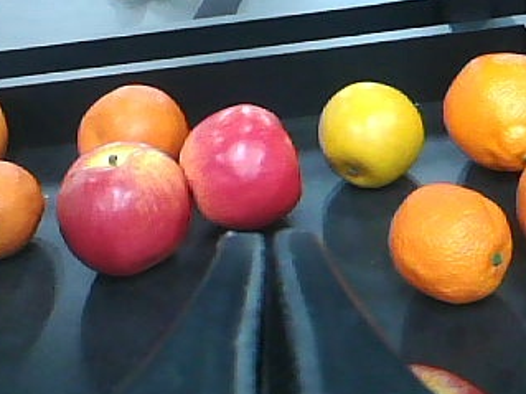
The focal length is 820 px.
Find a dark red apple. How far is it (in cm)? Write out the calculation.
Pixel: (238, 157)
Edges: (219, 110), (265, 227)
Size in the image = √((265 - 219)² + (227 - 110)²) = 126 px
Actual size ≈ 9.3 cm
Depth = focal length × actual size / size in the image = 820 × 9.3 / 126 = 60.5 cm
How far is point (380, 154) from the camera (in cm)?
62.3
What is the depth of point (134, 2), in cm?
119.1
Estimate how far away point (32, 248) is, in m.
0.645
